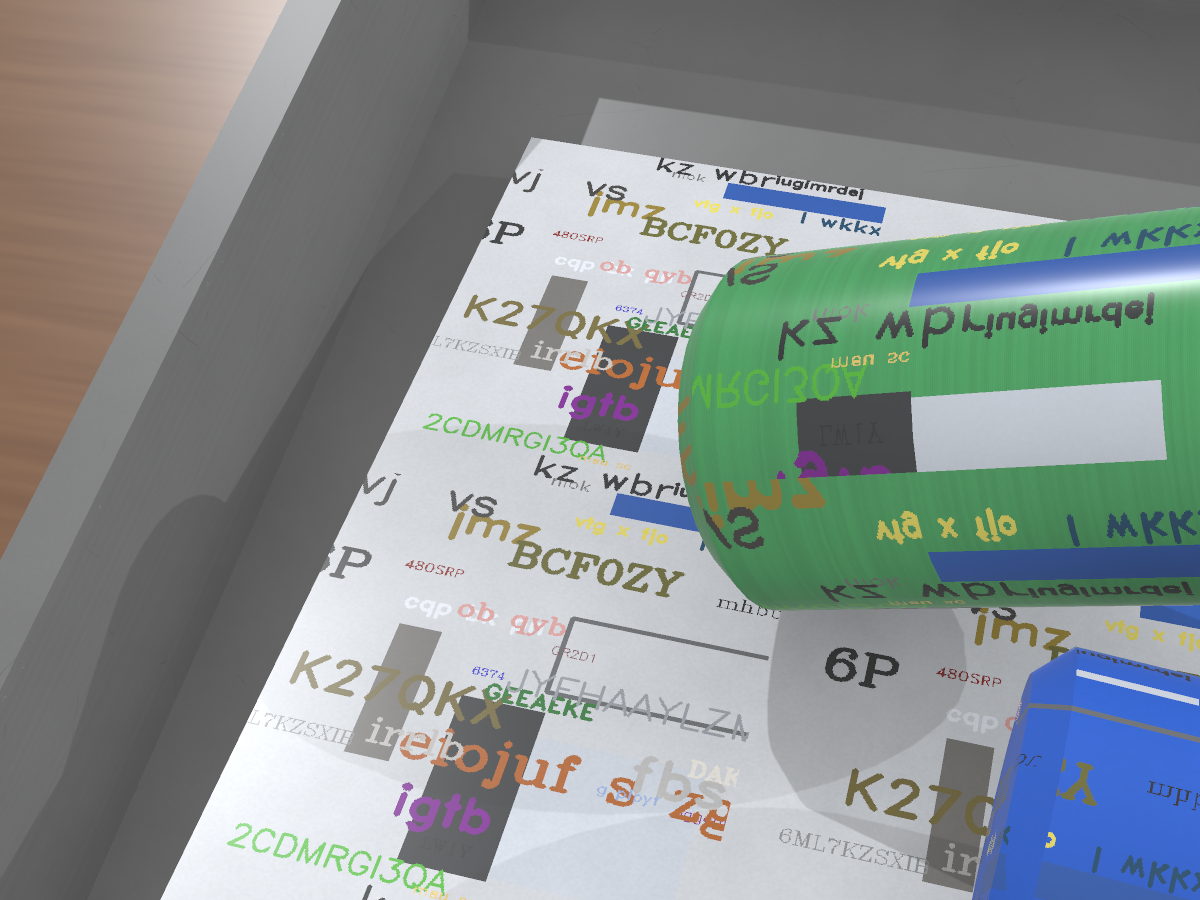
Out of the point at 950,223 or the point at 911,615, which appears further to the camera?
the point at 950,223

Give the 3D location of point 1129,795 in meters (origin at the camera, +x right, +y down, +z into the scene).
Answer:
(0.080, 0.052, 0.282)

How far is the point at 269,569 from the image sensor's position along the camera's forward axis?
1.516 ft

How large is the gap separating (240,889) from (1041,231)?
0.630 feet

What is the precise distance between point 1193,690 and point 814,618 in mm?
106

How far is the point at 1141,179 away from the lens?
492 mm

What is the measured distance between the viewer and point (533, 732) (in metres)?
0.38

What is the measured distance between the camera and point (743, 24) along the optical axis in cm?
53.8

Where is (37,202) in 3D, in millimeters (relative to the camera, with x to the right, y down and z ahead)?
(-162, -71, 539)

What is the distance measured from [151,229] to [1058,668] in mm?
315

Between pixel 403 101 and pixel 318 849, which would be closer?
pixel 318 849

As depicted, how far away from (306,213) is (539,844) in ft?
0.60

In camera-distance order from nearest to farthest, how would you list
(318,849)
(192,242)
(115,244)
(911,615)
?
(318,849) < (911,615) < (192,242) < (115,244)

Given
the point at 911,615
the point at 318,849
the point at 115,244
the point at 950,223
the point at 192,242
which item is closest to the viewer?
the point at 318,849

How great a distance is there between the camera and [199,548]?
1.454 feet

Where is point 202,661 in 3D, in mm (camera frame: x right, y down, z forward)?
(-95, 51, 451)

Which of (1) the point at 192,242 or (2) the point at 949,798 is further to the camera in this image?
(1) the point at 192,242

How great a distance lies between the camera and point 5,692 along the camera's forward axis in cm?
37.3

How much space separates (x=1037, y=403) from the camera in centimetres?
32.1

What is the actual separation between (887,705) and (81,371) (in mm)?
246

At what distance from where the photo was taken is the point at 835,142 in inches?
20.12

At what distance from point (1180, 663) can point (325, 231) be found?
0.23 meters

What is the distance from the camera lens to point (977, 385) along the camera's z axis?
32.7 centimetres
